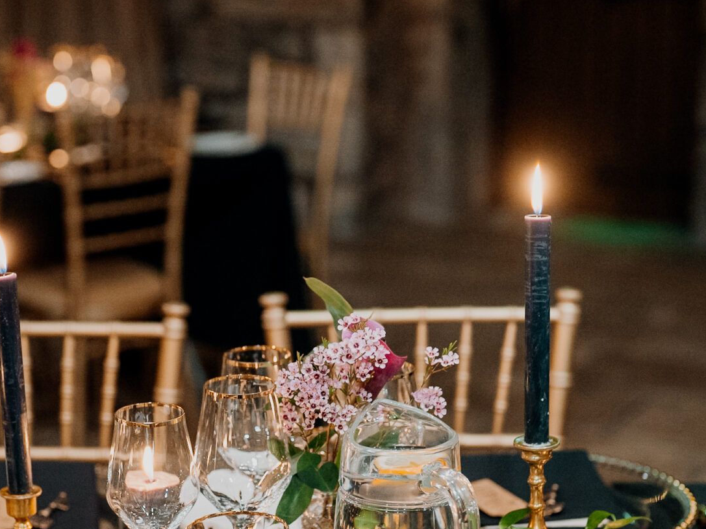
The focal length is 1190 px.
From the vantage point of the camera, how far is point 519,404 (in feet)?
12.0

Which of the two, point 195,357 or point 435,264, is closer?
point 195,357

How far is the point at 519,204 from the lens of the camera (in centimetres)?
666

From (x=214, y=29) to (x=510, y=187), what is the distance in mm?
1860

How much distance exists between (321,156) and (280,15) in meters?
1.78

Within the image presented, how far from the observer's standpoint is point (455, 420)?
1704 millimetres

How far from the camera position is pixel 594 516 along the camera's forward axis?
110 cm

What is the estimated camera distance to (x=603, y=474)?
1.38 metres

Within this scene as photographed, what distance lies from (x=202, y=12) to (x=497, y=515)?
198 inches

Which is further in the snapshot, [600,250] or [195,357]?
[600,250]

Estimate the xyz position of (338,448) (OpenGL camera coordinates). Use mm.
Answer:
(-12, -158, -1015)

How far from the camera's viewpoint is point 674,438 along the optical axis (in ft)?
10.9

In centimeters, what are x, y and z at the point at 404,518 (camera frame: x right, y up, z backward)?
(4, -19, -88)

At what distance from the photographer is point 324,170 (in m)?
4.14

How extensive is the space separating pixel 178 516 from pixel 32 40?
16.0 ft

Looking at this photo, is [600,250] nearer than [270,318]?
No

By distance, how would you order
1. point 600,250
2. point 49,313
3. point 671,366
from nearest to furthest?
point 49,313
point 671,366
point 600,250

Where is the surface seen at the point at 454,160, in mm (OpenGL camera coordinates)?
(540, 551, -6401)

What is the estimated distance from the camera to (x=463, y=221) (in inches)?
252

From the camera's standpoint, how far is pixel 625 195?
6.33 m

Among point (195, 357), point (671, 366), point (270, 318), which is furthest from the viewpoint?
point (671, 366)

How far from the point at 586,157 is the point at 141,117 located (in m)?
3.59

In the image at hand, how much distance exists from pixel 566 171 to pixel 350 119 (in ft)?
4.37
